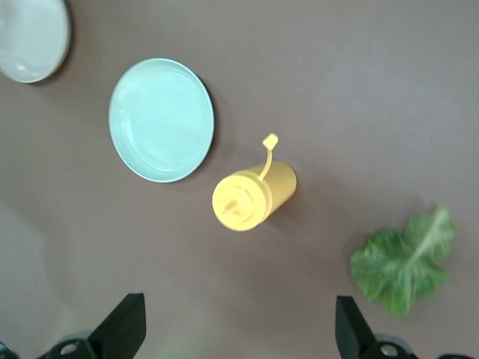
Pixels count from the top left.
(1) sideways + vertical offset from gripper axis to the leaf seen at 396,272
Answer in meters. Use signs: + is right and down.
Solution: +0.197, +0.095
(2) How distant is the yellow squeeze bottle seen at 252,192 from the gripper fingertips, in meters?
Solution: 0.187
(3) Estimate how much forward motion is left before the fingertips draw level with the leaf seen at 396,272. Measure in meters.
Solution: 0.278
